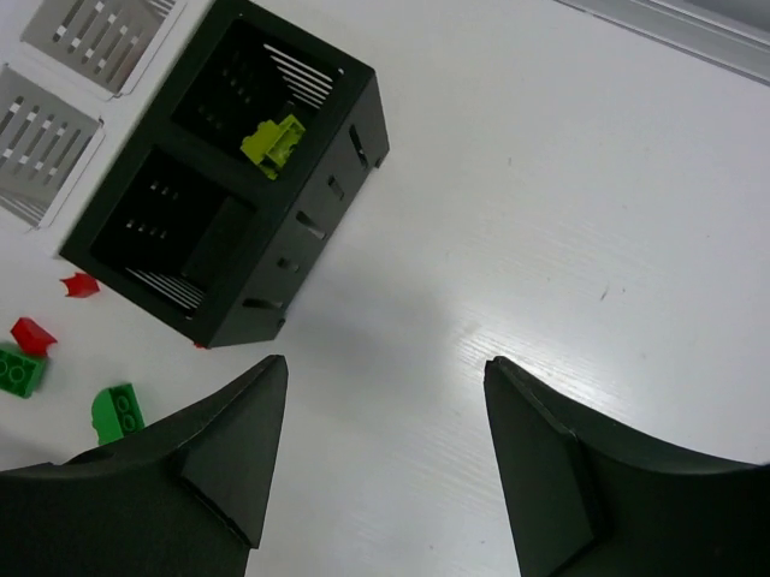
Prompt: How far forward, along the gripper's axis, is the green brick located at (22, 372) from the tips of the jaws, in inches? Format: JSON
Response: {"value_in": 5.1}

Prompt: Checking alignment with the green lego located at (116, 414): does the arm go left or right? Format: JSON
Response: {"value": "left"}

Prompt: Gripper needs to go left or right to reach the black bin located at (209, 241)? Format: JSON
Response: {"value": "left"}

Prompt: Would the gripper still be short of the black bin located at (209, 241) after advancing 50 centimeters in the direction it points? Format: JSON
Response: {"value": false}

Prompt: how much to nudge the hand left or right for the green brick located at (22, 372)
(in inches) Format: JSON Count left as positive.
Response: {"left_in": 12.1}

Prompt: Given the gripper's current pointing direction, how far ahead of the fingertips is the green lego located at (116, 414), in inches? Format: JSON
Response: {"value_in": 3.6}

